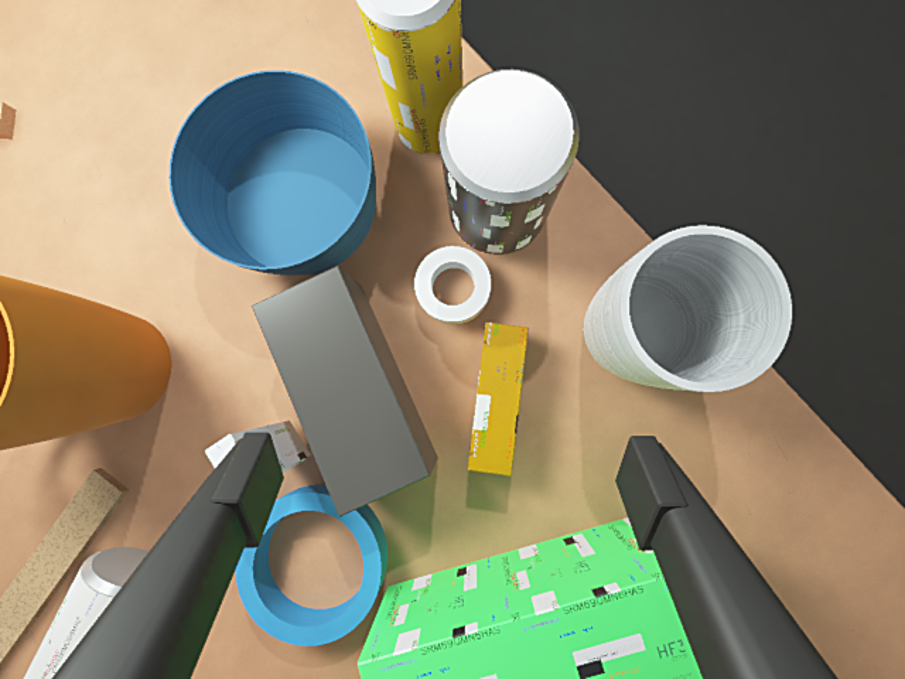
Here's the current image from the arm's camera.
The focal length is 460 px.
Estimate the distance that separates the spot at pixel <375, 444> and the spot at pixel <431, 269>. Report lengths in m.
0.129 metres.

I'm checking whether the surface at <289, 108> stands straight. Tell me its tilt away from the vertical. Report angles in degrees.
10 degrees.

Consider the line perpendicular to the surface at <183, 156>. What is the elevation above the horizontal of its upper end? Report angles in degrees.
4 degrees.

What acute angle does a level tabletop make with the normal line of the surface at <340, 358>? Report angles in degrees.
90 degrees.

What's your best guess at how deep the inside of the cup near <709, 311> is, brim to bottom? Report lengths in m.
0.099 metres.

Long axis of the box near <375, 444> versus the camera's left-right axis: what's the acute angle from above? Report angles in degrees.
65 degrees.

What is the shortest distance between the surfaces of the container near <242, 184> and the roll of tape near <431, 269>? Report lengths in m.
0.046 metres.

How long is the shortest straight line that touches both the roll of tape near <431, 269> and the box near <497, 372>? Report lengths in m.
0.010 metres.

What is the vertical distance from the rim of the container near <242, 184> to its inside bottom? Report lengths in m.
0.054 metres.

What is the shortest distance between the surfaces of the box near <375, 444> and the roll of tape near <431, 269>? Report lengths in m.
0.035 metres.

